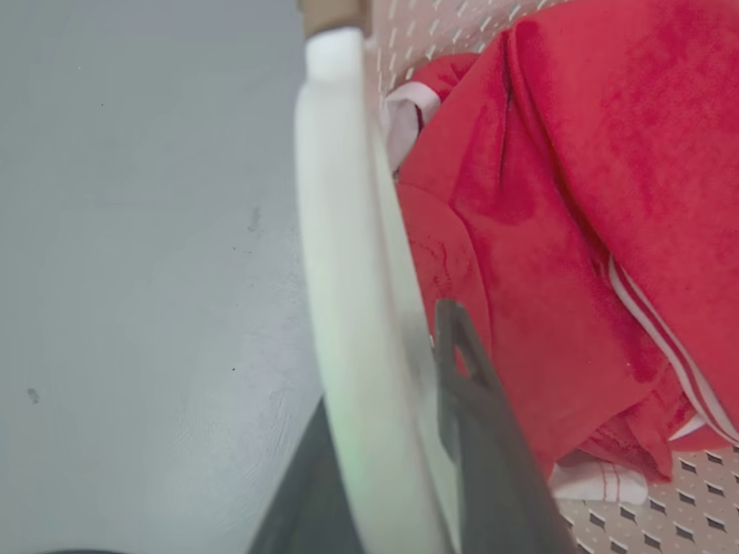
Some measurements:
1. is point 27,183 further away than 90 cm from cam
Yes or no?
no
